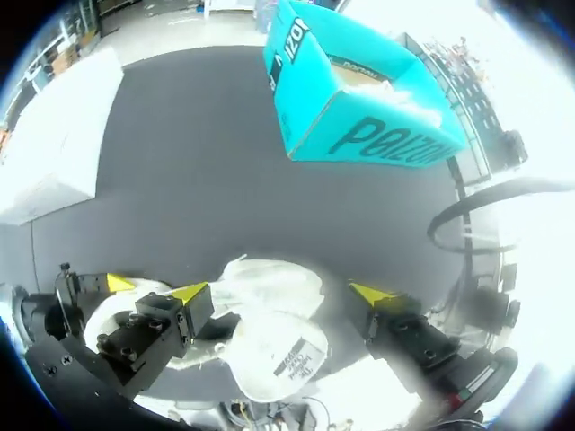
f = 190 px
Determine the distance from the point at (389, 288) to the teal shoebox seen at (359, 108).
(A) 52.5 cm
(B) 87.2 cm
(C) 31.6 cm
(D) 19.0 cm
(C) 31.6 cm
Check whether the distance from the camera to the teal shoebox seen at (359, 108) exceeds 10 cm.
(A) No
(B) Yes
(B) Yes
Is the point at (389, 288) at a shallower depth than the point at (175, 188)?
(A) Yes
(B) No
(B) No
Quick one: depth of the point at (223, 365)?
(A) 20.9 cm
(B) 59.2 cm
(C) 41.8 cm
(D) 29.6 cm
(A) 20.9 cm
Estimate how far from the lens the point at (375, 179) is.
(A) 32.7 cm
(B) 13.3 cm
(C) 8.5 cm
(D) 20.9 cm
(A) 32.7 cm
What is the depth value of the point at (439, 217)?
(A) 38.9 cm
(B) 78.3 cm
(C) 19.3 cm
(A) 38.9 cm
